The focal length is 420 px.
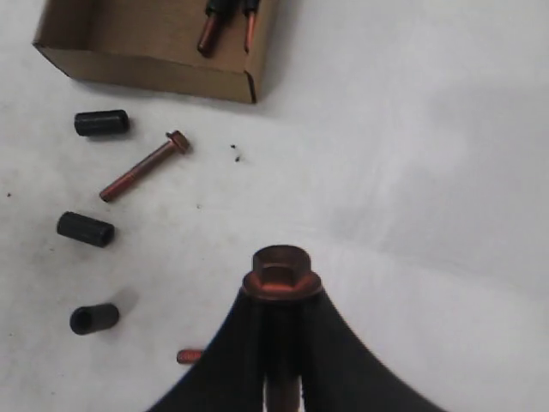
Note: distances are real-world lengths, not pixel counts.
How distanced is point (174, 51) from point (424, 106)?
193 millimetres

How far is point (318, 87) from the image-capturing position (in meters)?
0.318

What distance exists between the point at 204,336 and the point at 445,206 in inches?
7.52

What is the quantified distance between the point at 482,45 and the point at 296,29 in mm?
140

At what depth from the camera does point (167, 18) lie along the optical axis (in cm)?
33.0

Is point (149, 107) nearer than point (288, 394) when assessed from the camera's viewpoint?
No

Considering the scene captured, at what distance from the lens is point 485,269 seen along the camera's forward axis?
289 mm

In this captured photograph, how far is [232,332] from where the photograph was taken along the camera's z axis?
9.0 cm

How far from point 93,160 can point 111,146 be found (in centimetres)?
1.6

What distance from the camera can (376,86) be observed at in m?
0.316

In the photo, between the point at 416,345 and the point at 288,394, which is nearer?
the point at 288,394

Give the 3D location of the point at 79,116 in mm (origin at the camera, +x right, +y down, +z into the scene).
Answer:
(-143, -52, 307)

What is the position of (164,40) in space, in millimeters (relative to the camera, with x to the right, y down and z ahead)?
(-87, -114, 327)

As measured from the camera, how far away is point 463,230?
29.5 centimetres

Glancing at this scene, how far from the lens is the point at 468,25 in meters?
0.321

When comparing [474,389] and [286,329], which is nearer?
[286,329]

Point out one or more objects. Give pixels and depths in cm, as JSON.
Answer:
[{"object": "copper bolt", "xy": [282, 270], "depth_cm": 9.6}]

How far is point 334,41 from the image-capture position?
32.3cm
